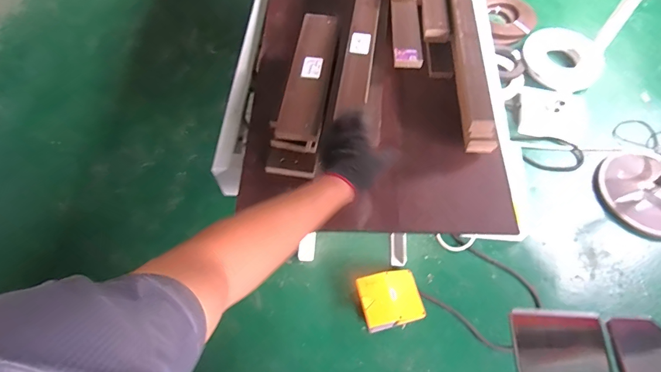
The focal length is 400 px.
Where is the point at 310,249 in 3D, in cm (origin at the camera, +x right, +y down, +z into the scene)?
(-8.1, 25.3, 161.0)

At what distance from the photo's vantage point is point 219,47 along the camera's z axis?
2.059 m

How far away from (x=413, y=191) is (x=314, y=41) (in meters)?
0.423

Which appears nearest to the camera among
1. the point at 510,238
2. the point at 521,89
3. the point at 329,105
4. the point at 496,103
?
the point at 329,105

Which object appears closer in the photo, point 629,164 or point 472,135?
point 472,135

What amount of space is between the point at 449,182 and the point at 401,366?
83.6cm

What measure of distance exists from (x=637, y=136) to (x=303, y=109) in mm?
1864

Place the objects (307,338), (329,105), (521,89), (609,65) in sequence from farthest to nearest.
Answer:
1. (609,65)
2. (521,89)
3. (307,338)
4. (329,105)

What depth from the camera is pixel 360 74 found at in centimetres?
85.7

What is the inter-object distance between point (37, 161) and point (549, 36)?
2.614 metres

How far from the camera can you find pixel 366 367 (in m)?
1.412

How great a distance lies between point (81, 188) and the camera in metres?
1.794

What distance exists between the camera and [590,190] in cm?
174.6

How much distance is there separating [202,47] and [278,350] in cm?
152.2

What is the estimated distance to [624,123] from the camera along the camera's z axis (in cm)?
194.1

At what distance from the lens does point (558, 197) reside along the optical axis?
1.746 m

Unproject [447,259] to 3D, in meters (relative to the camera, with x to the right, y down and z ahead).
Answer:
(0.466, 0.295, 1.582)

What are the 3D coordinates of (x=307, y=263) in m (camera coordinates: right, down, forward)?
(-0.090, 0.309, 1.597)

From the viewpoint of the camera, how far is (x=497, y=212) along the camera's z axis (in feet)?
2.762

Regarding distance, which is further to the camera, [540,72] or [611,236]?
[540,72]

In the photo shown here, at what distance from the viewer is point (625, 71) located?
7.014ft

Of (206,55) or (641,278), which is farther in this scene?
(206,55)

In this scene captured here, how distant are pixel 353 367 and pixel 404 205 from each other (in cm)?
81.4
